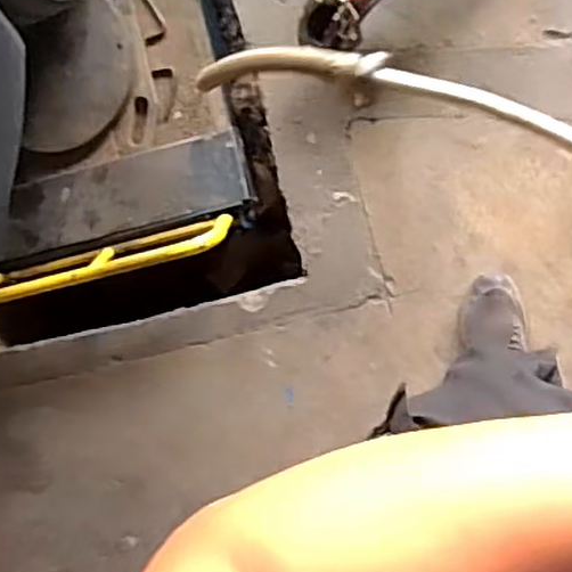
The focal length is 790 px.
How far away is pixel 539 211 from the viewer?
1.343m

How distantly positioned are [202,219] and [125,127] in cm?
23.1

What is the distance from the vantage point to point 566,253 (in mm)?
1341

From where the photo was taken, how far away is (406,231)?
138.8cm

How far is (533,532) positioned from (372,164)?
3.826 feet

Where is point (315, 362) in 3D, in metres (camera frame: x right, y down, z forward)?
(0.056, 0.142, 1.483)

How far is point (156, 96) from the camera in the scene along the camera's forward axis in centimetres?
149.6

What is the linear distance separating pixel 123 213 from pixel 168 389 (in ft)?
1.180

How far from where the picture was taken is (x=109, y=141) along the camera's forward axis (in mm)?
1494

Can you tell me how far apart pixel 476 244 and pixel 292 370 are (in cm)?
41.8

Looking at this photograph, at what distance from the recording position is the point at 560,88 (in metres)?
1.330

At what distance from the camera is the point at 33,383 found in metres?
1.551

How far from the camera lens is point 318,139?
4.678ft

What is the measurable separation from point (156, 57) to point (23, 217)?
0.388 meters

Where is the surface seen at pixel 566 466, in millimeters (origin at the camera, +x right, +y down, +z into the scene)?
(98, 62, 273)

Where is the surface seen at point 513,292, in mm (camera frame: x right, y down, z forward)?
(384, 9, 1315)

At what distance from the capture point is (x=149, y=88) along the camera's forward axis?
58.68 inches
